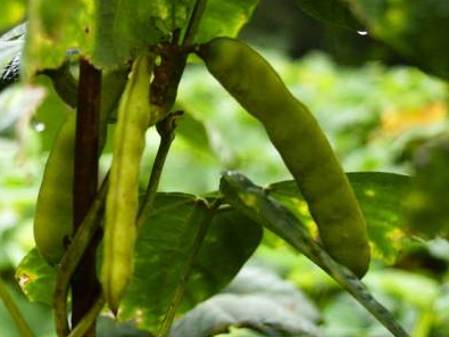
Q: Please verify whether the lens is less than 29 in from the green leaf at (307, 247). Write 1 for yes and 0 for no.
A: 1
Q: Please estimate how far the green bean pod at (126, 185) lies from the green leaf at (307, 247). (Unit: inches) Digits only.
A: 3.0
Q: What's the depth of the point at (167, 75) in this frame? (Unit: inches) Digits only.
A: 20.3
Q: Estimate the camera's range to the green bean pod at (126, 185). (Unit: inches) Digits only.
A: 19.2
Q: Okay, the point at (334, 228) versus the point at (188, 233): which one's closer to the camera?
A: point at (334, 228)
Q: Find the distance between the point at (167, 75) and the point at (164, 210). (Unit: inches) Digits only.
A: 4.8
